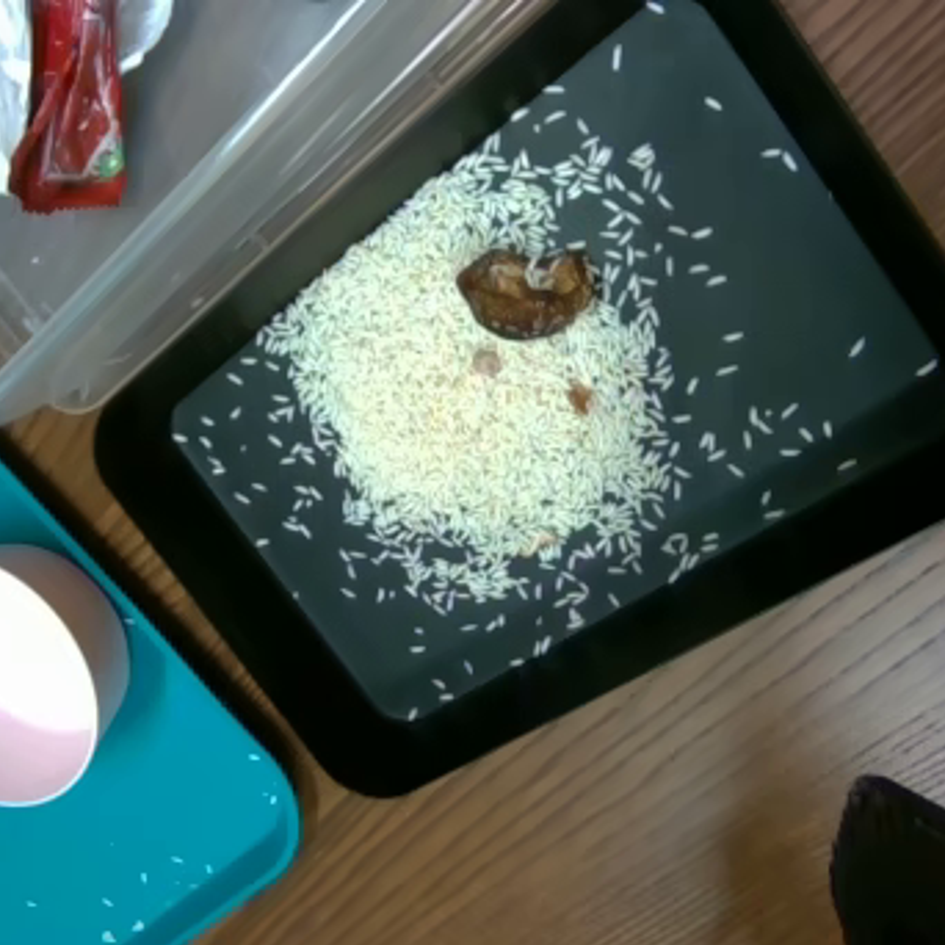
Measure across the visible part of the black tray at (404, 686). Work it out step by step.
Actual span ~ 28.1 cm
Edge pixels: (216, 620), (884, 172)
Span in the image = sqrt((884 - 216)**2 + (620 - 172)**2) = 804 px
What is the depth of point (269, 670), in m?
0.363
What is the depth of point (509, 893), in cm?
39.7
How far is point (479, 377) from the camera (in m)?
0.321
